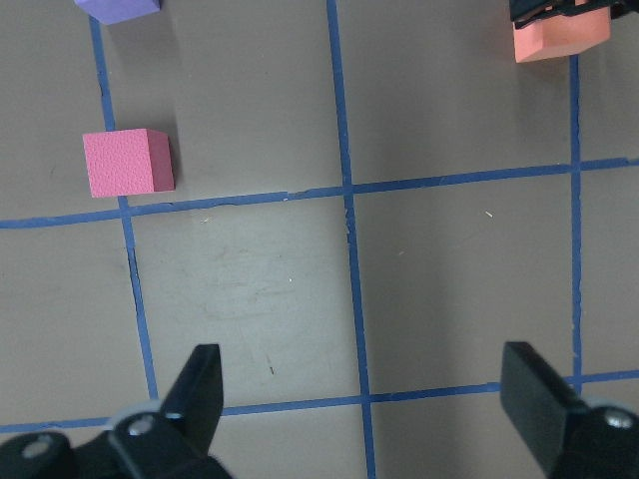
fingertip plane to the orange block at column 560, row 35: 296 mm
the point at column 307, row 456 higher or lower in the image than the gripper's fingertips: lower
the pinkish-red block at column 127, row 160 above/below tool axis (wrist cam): up: 52 mm
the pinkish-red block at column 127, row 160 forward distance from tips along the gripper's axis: 286 mm
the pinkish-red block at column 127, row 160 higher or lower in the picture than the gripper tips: higher
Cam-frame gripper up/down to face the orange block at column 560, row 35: up
